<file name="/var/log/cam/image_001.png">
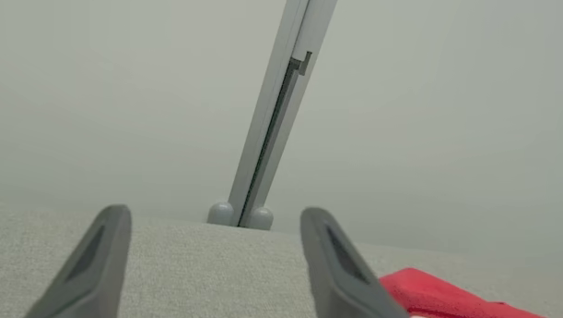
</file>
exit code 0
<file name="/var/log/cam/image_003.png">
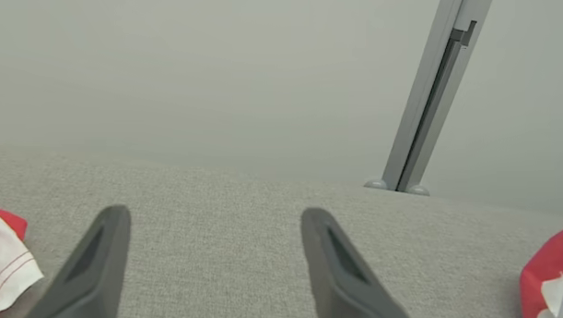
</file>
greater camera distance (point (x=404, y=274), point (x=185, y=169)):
point (x=185, y=169)
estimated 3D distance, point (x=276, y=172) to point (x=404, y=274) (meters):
0.46
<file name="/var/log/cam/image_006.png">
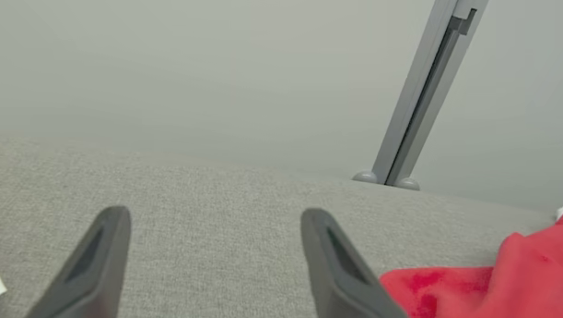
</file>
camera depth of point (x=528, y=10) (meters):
0.66
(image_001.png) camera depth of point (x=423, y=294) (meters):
0.25
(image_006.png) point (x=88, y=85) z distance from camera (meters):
0.66
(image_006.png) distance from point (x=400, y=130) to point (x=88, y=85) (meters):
0.48
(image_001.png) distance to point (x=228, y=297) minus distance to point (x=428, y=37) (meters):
-0.39
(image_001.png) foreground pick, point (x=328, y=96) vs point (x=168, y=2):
point (x=168, y=2)
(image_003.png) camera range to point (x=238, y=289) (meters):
0.27
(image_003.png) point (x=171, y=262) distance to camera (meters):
0.29
